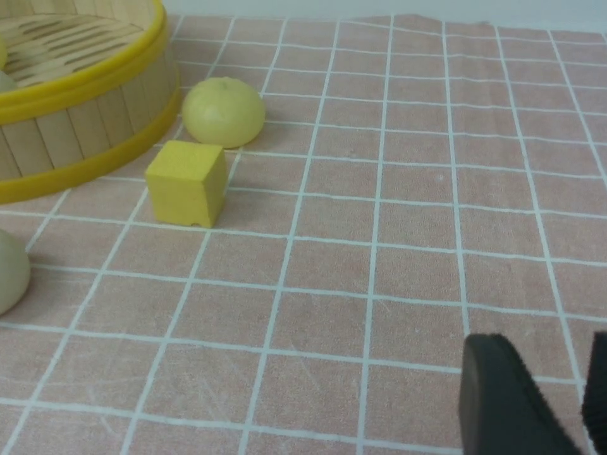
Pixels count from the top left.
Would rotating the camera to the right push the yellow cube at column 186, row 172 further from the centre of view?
Yes

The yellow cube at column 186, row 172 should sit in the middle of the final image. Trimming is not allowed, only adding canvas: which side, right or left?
Left

